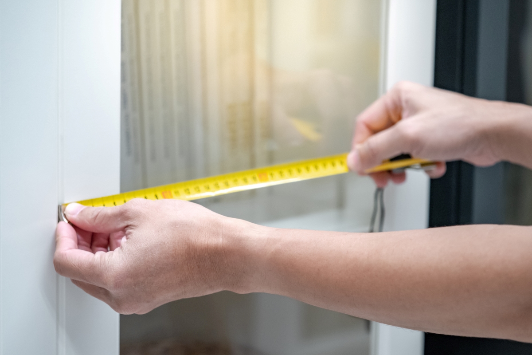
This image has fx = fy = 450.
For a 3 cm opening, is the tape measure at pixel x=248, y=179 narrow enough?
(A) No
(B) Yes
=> (B) Yes
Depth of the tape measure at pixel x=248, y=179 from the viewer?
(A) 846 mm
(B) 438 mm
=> (B) 438 mm
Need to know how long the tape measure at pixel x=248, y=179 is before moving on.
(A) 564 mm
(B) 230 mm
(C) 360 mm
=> (C) 360 mm
